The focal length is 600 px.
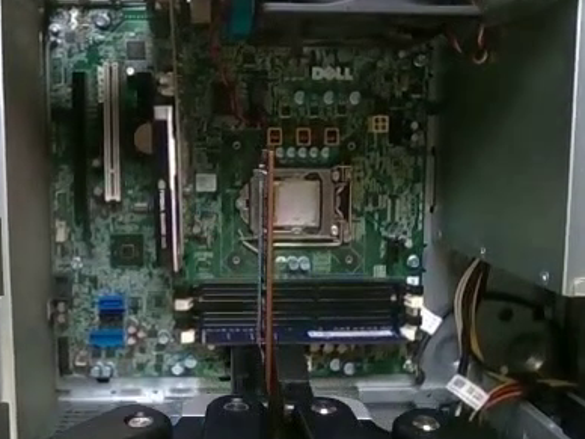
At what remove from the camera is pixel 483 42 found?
1.101ft

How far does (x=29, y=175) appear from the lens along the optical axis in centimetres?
33.1

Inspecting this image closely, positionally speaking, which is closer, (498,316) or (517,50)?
(517,50)

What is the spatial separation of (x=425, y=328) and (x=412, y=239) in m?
0.06

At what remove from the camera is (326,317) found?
0.40 meters

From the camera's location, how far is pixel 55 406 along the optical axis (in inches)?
15.14

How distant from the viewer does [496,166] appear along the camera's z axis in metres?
0.33

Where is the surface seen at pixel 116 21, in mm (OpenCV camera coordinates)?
(-111, -125, 365)

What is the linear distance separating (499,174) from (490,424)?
0.614 ft

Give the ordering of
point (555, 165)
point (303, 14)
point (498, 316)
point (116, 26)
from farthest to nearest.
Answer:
point (498, 316) > point (116, 26) > point (555, 165) > point (303, 14)

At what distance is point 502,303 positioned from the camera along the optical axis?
1.433 ft

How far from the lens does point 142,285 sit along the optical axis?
1.273 ft

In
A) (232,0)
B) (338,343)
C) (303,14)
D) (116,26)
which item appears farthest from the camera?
(338,343)

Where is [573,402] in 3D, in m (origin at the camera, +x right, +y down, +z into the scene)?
(0.172, 0.112, 0.391)

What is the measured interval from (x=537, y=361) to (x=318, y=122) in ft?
0.77

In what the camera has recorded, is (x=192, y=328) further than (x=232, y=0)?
Yes

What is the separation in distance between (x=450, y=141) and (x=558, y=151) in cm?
12.2

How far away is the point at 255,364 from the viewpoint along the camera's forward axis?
0.499 ft

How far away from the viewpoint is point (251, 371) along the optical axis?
14.7 cm

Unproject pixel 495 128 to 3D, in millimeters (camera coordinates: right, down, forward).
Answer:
(107, -49, 332)

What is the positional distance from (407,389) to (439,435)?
0.33 m

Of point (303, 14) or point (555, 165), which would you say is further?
point (555, 165)

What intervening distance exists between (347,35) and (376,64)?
79 mm
